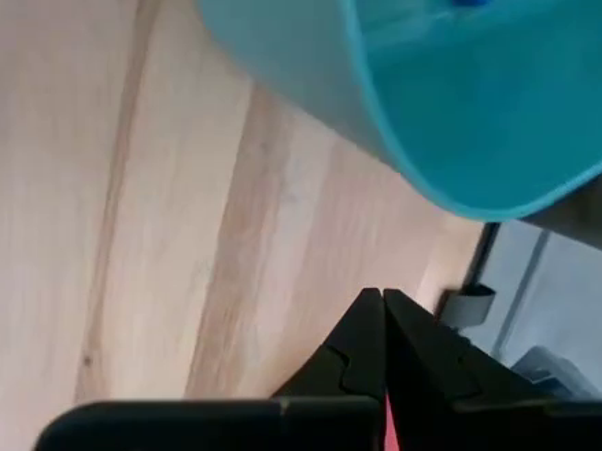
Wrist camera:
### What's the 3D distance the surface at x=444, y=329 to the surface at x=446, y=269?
about 21.1 centimetres

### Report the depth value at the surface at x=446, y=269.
about 28.0 centimetres

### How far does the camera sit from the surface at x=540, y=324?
about 135.0 centimetres

